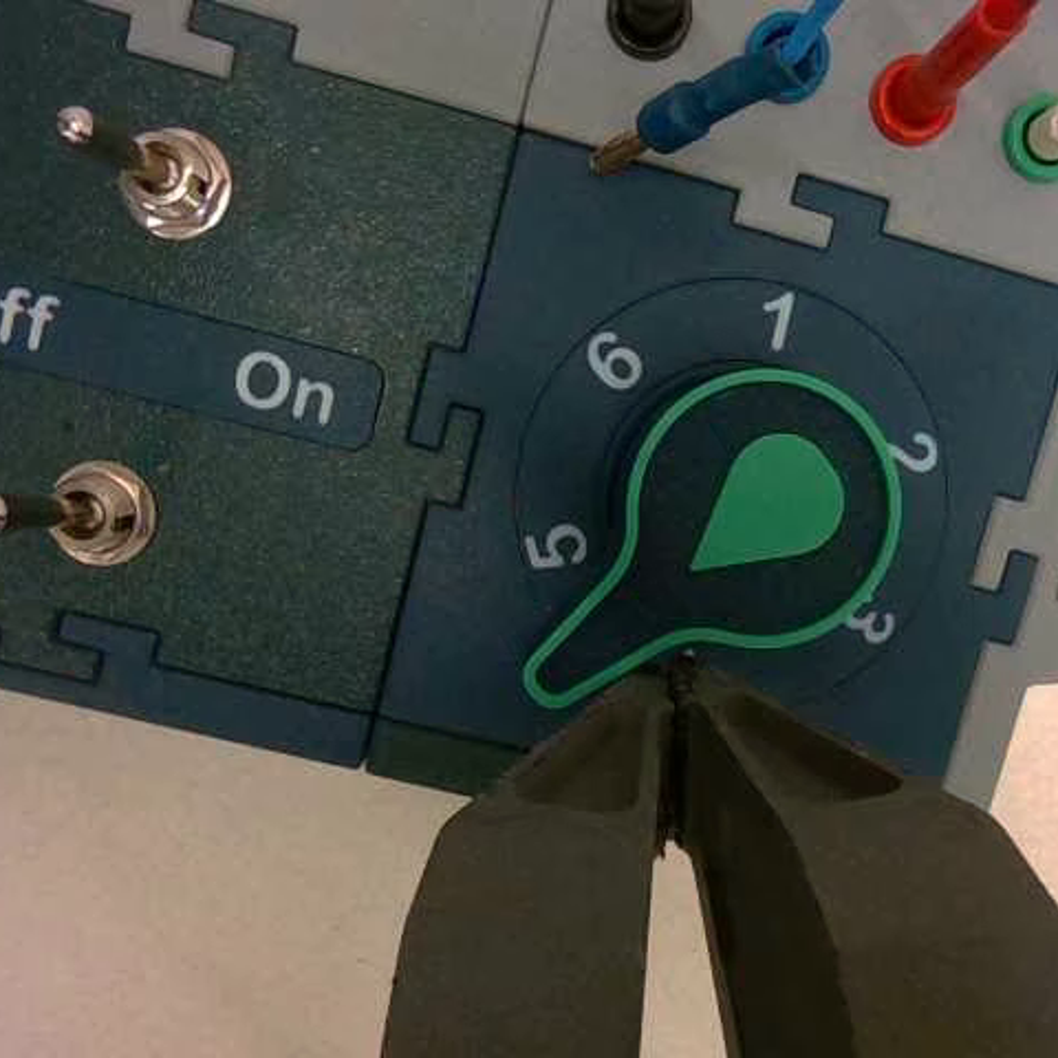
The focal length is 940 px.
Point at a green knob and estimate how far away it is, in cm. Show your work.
Location: (772, 519)
Opposite edges: (625, 512), (840, 624)
Span in the image = √((840 − 625)² + (624 − 512)²) = 242 px
Real span ≈ 3.7 cm
Depth = focal length × real span / span in the image = 940 × 3.7 / 242 = 14.4 cm
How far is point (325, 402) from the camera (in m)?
0.154
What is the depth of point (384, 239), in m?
0.152
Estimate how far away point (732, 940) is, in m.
0.109
